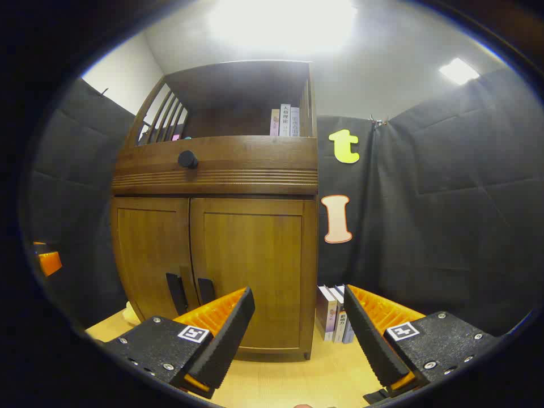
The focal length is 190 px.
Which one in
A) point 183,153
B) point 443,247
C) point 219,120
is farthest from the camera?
point 219,120

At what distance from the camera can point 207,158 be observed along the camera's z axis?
37.4cm

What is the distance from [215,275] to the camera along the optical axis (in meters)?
0.36

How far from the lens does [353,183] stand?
103.2cm

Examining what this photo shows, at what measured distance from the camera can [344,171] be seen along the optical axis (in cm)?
104.1

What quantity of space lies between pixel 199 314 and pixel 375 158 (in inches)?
49.01

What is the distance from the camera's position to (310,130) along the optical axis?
42.7 cm

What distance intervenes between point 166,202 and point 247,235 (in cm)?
20.9

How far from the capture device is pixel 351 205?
1015mm

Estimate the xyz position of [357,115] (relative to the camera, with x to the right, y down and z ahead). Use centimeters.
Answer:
(63.0, -78.3, 112.9)

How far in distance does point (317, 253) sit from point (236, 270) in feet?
0.58

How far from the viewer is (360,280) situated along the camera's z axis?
93.3cm

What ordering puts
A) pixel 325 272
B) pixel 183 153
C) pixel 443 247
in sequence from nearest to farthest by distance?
pixel 183 153
pixel 443 247
pixel 325 272

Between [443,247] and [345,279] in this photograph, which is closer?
[443,247]

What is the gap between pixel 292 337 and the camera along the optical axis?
348 mm

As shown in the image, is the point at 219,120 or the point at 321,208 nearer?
the point at 219,120

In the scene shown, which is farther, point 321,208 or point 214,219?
point 321,208

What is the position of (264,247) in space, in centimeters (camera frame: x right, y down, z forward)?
(-1.7, 10.0, 36.1)

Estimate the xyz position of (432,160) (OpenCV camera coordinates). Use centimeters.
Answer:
(69.0, -23.2, 54.2)

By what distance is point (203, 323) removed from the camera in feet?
0.27

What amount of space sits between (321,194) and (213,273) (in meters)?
0.81

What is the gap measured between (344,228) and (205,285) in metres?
0.88

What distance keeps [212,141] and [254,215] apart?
0.21m
